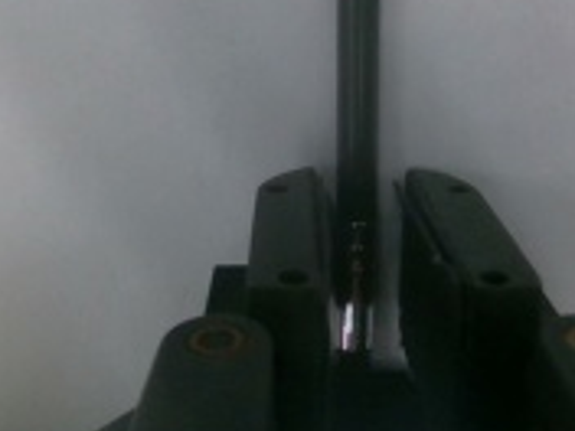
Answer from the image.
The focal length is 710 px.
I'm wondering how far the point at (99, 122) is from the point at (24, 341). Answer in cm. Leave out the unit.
4.1
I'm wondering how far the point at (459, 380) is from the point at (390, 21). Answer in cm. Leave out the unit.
5.1
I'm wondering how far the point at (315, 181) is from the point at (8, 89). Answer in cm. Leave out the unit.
5.0
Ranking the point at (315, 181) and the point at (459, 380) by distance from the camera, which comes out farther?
point at (315, 181)
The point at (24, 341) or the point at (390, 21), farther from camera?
point at (24, 341)
